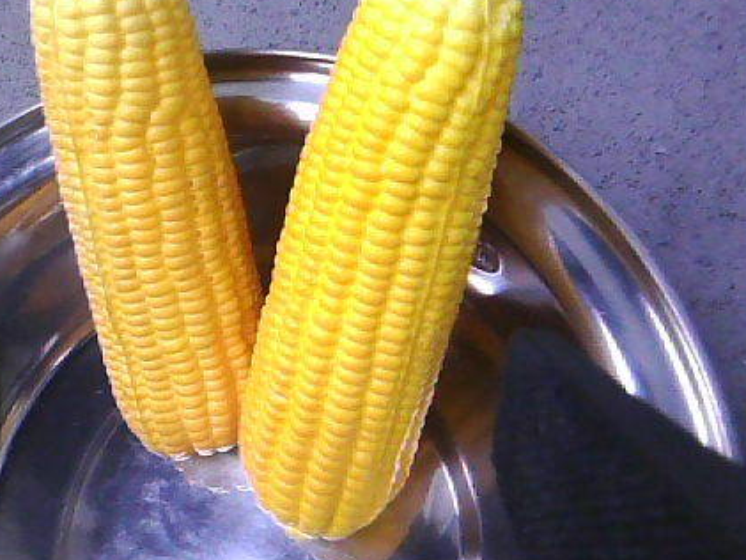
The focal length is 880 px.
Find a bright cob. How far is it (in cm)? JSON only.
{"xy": [376, 243], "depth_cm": 19.5}
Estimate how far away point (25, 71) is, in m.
0.490
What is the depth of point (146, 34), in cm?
20.2
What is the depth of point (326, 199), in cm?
20.0
